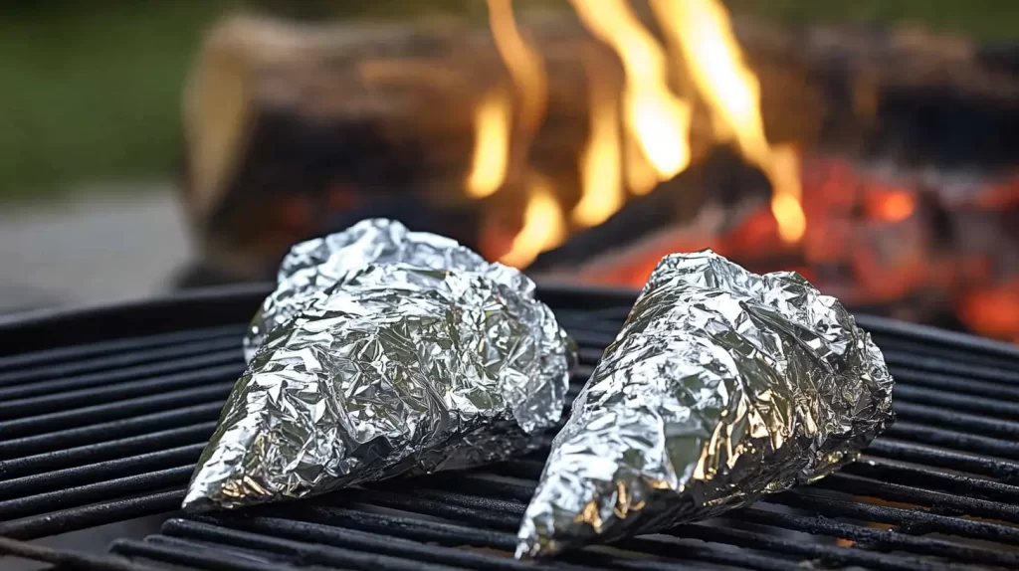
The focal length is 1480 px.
**Which is nearest the camera out of the surface at (462, 304) and the surface at (599, 443)?
A: the surface at (599, 443) B: the surface at (462, 304)**
A: the surface at (599, 443)

**distance the crumpled foil package located at (383, 368) and the surface at (806, 365)
A: 21.8 cm B: 10.5 cm C: 31.4 cm D: 15.1 cm**
D: 15.1 cm

**What depth does the camera see the crumpled foil package located at (383, 368) at?
A: 26.8 cm B: 37.9 cm C: 53.4 cm D: 75.4 cm**
C: 53.4 cm

